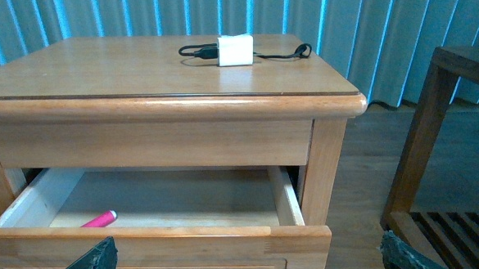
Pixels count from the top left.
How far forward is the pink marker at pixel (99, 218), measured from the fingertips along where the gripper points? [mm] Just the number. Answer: 302
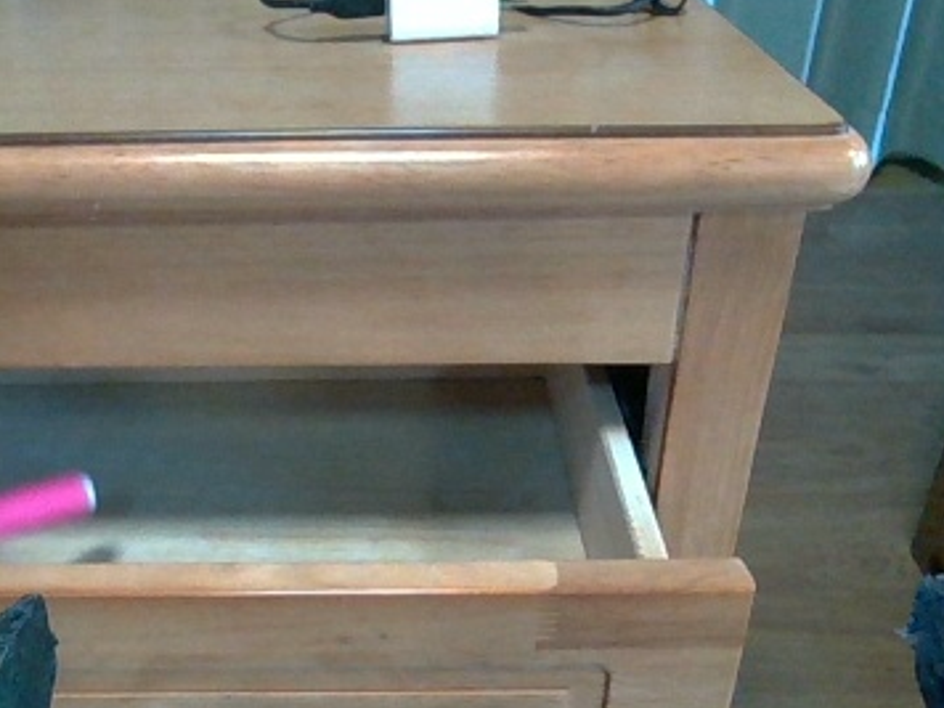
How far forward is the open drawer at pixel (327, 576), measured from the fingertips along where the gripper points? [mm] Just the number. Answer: 162
